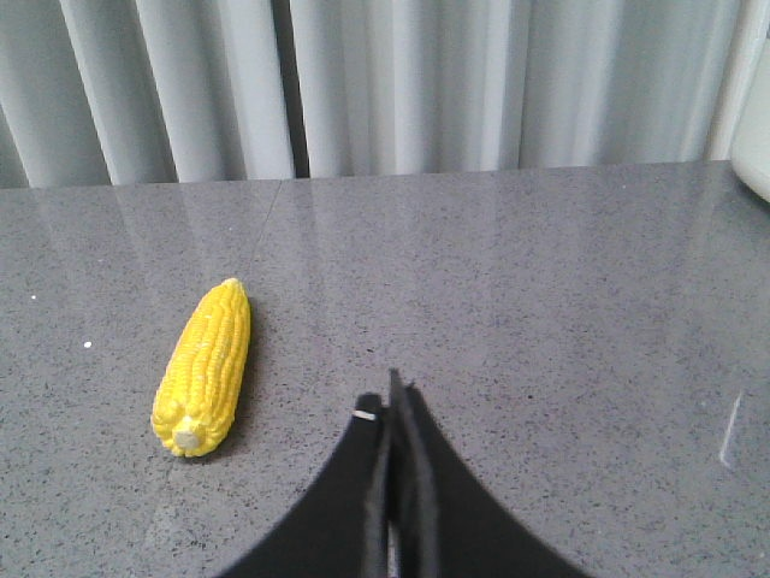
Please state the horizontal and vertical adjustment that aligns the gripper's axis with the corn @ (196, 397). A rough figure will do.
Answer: Left by 0.12 m, then down by 0.13 m.
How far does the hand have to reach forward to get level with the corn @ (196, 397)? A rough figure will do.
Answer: 0.21 m.
